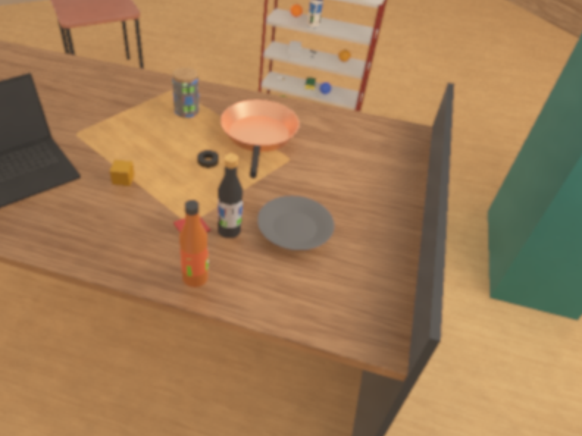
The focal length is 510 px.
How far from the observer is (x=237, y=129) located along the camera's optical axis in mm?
1597

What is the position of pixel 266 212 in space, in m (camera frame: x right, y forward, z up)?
(-0.065, 1.326, 0.015)

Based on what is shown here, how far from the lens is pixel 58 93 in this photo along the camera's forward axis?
165.9 cm

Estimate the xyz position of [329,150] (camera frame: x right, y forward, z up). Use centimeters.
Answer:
(11.4, 157.3, 20.4)

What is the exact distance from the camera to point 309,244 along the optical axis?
126.7cm

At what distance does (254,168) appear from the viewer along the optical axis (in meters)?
1.364

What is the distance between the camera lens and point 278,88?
2860 mm

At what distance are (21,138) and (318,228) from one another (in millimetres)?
888

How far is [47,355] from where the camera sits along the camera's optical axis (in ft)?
5.782

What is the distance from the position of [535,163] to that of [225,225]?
140.2cm

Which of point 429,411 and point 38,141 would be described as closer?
point 38,141

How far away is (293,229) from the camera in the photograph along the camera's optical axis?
1308mm

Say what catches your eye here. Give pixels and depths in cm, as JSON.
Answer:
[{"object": "bottle", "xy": [230, 200], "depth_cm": 117.7}, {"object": "plate", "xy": [296, 222], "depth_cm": 132.9}, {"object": "pan", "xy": [259, 128], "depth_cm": 161.4}]

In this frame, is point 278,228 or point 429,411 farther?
point 429,411

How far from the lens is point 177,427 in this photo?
5.382 ft

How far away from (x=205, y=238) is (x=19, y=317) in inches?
48.05

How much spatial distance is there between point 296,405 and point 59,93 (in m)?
1.335
